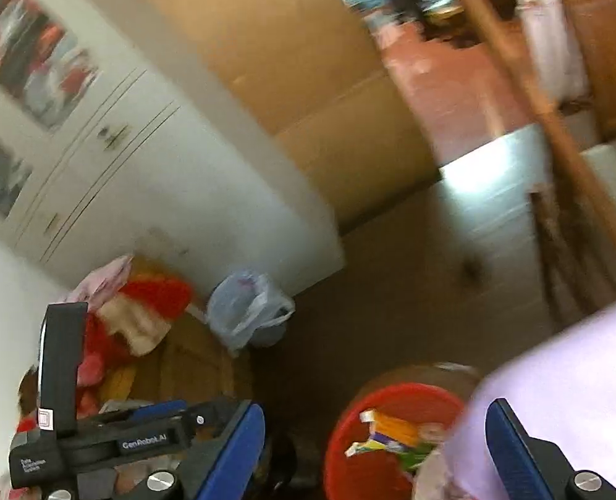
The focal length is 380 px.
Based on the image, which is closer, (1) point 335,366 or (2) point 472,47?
(1) point 335,366

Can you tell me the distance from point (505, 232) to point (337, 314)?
66.1cm

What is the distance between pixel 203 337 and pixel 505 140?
56.39 inches

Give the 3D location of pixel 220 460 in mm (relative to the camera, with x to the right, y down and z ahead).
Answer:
(-25, 53, 86)

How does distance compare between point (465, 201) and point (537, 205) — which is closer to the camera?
point (537, 205)

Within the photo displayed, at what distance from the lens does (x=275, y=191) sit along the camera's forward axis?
1201 mm

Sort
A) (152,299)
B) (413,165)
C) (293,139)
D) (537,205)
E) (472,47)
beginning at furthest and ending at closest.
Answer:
(472,47) → (413,165) → (293,139) → (152,299) → (537,205)

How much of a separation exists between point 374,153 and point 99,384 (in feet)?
4.329

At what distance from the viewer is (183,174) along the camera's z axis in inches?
42.96

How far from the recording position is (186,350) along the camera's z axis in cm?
116.3

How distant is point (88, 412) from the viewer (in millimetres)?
791

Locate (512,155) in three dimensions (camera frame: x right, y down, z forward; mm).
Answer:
(797, -408, 1342)

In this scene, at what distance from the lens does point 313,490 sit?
3.291 feet

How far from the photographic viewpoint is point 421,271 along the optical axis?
1.258 m

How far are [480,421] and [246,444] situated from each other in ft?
0.568

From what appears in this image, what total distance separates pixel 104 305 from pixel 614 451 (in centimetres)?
110.9

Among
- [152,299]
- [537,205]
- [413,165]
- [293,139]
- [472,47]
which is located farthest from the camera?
[472,47]

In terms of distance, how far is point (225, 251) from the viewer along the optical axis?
4.331ft

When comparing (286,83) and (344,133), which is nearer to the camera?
(286,83)

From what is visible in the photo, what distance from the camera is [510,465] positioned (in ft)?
0.260

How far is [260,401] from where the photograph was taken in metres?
1.330

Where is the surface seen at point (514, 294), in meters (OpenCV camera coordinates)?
(0.605, 0.120, 0.998)

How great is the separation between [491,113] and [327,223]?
3.681 ft
